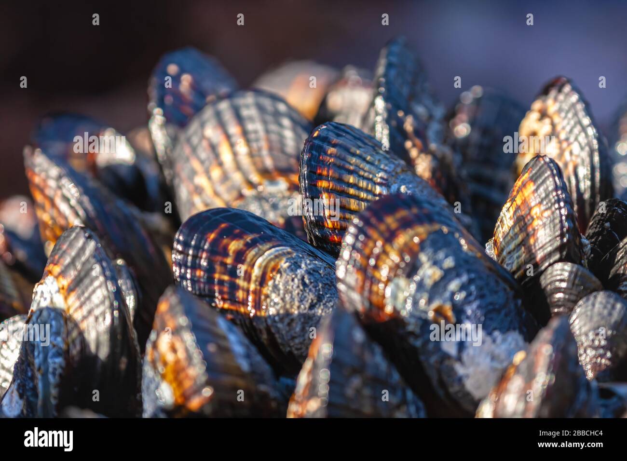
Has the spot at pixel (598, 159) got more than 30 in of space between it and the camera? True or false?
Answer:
false
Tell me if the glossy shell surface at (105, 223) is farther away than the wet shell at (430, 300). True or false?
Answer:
true
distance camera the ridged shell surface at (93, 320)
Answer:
27.4 cm
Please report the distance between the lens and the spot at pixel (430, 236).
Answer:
26.2 cm
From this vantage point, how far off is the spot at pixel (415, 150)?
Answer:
35.3 cm
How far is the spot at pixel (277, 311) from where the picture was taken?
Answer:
27.8 cm
